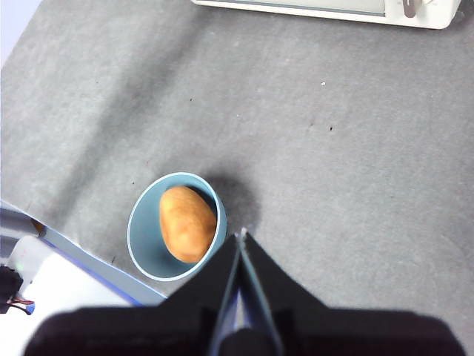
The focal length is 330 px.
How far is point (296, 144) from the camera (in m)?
0.40
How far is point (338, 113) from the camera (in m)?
0.39
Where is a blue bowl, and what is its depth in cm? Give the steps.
Location: (152, 257)
Endpoints: (136, 265), (212, 189)
Span in pixels = sqrt((212 - 136)^2 + (265 - 189)^2) = 107 px
Actual span: about 11.8 cm
Distance from the camera = focal length * actual span / span in pixels = 330 * 11.8 / 107 = 36.4 cm
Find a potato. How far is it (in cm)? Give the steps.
Location: (188, 222)
Endpoints: (188, 188), (188, 262)
Span in pixels = 262 - 188 = 74 px
Actual span: about 8.3 cm
Distance from the camera = focal length * actual span / span in pixels = 330 * 8.3 / 74 = 37.0 cm
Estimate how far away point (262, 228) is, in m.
0.39
